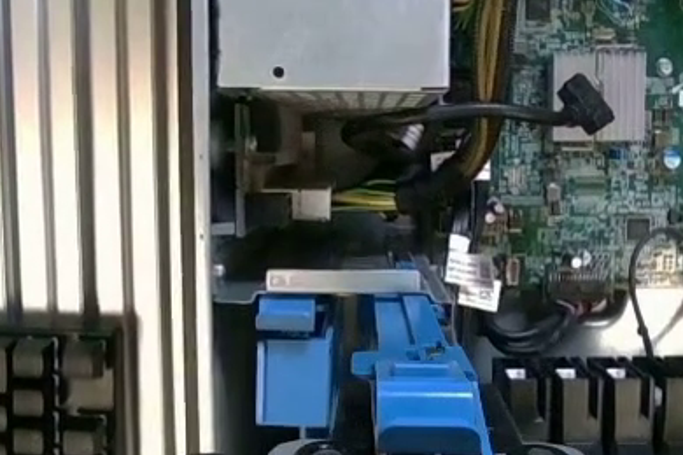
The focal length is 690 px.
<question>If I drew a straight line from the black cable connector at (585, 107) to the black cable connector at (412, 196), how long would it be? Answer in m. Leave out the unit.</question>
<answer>0.078</answer>
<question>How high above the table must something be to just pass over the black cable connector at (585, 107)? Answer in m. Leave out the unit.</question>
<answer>0.085</answer>
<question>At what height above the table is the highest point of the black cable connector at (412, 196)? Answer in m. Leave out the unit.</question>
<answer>0.088</answer>
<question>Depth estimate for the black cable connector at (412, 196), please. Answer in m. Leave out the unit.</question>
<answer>0.269</answer>
